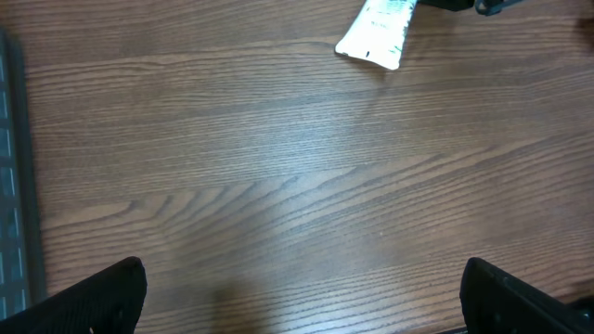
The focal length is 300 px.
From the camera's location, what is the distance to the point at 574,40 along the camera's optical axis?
0.40m

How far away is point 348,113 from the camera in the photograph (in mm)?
361

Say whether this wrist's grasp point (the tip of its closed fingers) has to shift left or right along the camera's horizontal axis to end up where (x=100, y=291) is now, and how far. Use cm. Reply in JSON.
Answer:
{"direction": "left", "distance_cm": 4.9}

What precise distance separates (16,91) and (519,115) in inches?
23.04

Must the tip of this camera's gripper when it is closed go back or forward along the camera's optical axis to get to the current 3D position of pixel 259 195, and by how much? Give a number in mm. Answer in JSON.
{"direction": "forward", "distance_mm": 246}

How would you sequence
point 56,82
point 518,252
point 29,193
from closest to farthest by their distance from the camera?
1. point 29,193
2. point 56,82
3. point 518,252

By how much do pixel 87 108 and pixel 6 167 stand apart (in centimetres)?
9.3

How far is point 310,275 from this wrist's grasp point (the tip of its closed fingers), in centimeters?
26.1

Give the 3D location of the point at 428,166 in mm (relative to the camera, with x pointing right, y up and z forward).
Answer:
(158, 2, 366)

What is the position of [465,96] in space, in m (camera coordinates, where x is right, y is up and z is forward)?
(0.212, 0.091, 0.380)

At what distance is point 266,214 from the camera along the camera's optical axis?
341 mm

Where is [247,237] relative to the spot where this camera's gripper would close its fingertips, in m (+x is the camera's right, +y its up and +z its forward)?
(-0.056, -0.045, 0.241)

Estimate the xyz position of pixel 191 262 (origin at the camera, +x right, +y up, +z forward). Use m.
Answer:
(-0.117, -0.103, 0.328)

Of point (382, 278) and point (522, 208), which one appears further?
point (522, 208)

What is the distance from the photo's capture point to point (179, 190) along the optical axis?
0.33 metres

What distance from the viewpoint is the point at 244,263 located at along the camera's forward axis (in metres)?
0.33

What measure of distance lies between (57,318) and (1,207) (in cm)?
28.5

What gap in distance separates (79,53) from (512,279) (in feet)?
1.40

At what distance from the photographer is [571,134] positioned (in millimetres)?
390

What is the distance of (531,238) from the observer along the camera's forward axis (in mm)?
372

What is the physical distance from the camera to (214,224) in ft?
1.09

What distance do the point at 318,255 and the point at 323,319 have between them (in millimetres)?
72

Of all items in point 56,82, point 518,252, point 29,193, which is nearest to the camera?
point 29,193

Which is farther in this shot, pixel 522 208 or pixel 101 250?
pixel 522 208

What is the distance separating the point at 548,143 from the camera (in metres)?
0.39

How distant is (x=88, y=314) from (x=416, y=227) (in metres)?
0.35
